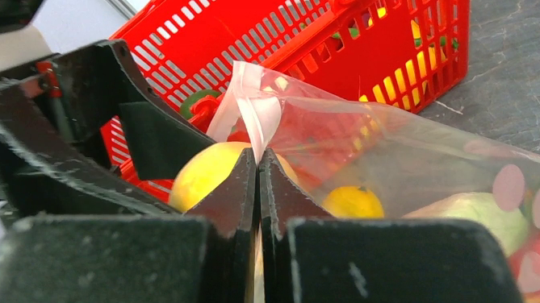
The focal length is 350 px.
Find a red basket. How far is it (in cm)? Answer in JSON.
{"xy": [277, 5], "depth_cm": 57.4}
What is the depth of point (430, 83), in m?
0.41
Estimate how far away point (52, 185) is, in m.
0.15
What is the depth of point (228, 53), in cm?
59.5
